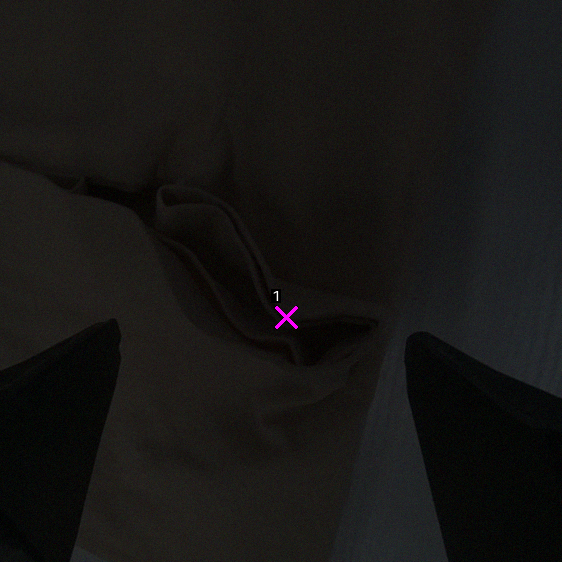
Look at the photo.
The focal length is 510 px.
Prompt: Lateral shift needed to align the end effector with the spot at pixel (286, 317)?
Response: 0.9 cm to the right.

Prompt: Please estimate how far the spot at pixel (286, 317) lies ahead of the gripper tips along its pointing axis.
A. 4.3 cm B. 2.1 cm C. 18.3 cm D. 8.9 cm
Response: B

